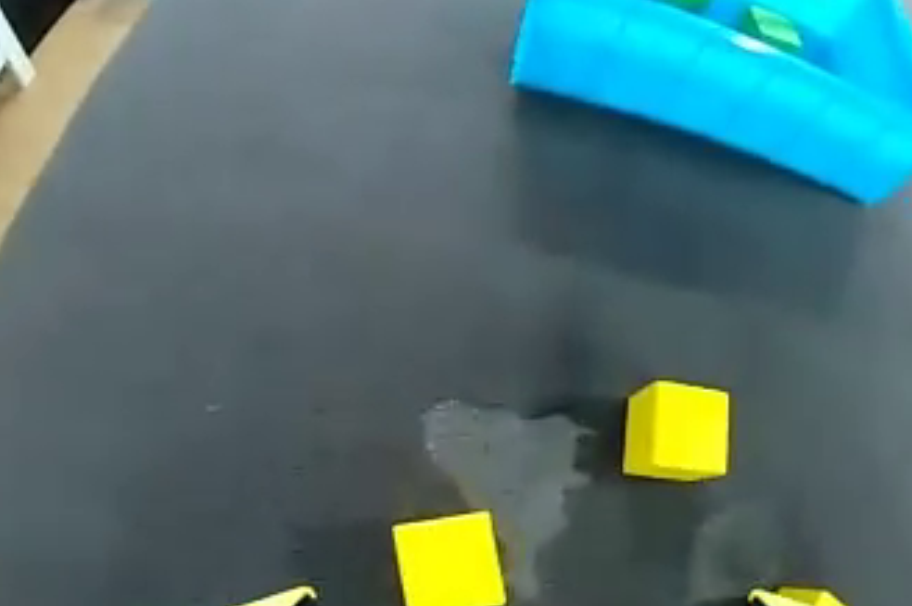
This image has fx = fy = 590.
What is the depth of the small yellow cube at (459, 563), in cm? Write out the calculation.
Real span: about 2.9 cm
Opposite edges: (401, 574), (495, 558)
Span in the image = sqrt((495 - 401)^2 + (574 - 558)^2) = 95 px
Distance = focal length * real span / span in the image = 590 * 2.9 / 95 = 18.0 cm
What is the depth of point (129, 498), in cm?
17.8
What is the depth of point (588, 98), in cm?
25.8
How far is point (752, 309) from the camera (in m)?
0.254
